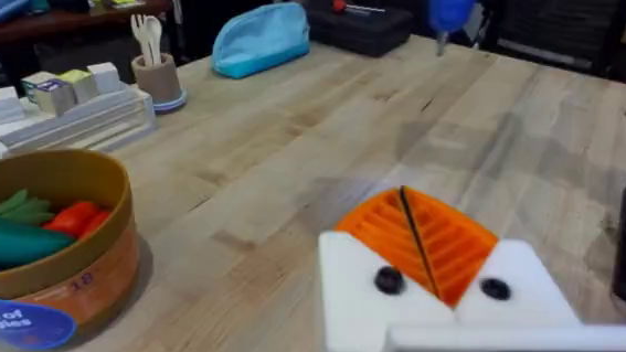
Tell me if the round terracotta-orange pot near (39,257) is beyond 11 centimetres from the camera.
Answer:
Yes.
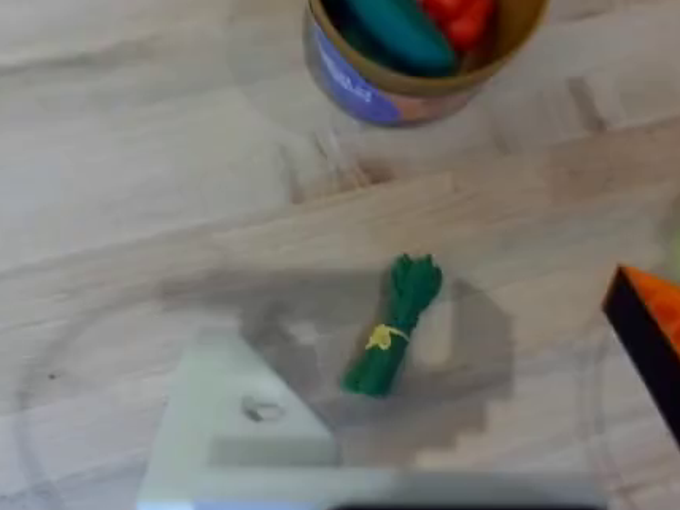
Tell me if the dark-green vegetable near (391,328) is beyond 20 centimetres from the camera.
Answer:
Yes.
